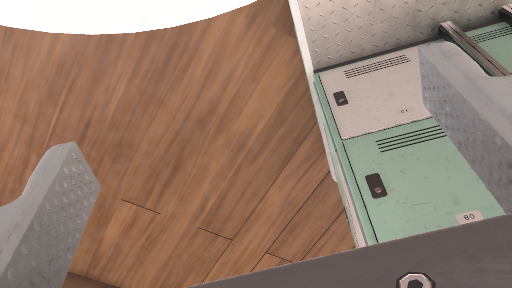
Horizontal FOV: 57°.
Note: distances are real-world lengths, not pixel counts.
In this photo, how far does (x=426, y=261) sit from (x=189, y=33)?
1274 millimetres

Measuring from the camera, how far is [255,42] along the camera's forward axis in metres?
1.300

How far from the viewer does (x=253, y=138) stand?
1.472 meters

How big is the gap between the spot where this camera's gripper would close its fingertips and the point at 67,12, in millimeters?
426

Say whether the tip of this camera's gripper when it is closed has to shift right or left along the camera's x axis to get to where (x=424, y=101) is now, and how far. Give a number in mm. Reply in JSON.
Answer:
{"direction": "right", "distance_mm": 55}

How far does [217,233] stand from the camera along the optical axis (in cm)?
168.8

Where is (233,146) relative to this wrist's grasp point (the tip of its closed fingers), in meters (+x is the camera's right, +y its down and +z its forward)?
(-0.068, 0.015, 1.333)

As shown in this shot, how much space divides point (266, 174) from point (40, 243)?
143.6cm

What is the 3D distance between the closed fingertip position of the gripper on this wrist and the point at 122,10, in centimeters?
40.4

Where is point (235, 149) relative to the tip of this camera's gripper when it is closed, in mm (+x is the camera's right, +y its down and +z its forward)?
(-62, 25, 1340)

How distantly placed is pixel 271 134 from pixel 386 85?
0.526m

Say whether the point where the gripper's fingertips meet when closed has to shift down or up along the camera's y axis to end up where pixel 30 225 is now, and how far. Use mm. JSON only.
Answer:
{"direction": "down", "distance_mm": 28}

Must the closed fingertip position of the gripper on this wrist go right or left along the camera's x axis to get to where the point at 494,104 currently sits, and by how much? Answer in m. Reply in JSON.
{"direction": "right", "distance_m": 0.056}

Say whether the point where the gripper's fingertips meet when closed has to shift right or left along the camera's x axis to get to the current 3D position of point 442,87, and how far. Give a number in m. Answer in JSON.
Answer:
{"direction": "right", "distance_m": 0.052}

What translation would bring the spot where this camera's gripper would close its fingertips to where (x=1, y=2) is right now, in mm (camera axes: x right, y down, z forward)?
(-265, -142, 344)

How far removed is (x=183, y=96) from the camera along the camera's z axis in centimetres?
138.2

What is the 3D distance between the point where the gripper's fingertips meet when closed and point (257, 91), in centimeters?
123.9

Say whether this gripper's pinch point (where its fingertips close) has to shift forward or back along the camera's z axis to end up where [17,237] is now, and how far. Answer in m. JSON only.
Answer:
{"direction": "back", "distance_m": 0.038}

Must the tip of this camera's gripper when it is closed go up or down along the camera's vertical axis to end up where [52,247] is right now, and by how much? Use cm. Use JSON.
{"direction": "down", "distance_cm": 3.5}

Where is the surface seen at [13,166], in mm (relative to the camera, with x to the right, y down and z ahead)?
(-768, 71, 1494)
